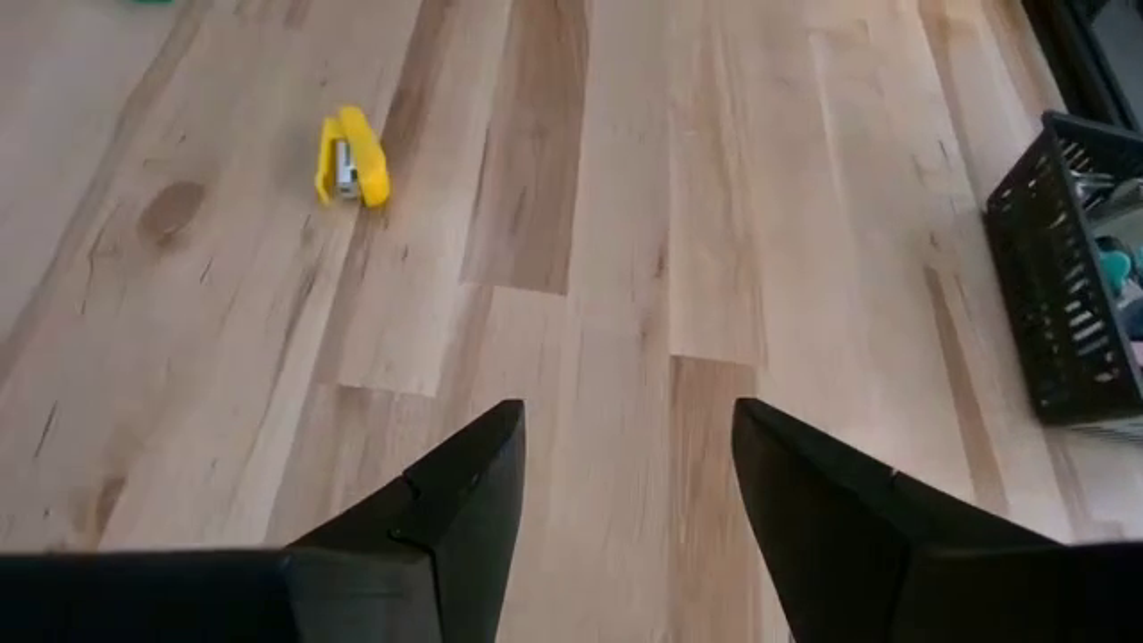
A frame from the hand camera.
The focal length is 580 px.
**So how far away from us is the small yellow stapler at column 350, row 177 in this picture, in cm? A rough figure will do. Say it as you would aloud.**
Twenty-three centimetres

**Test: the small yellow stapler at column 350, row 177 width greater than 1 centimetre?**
Yep

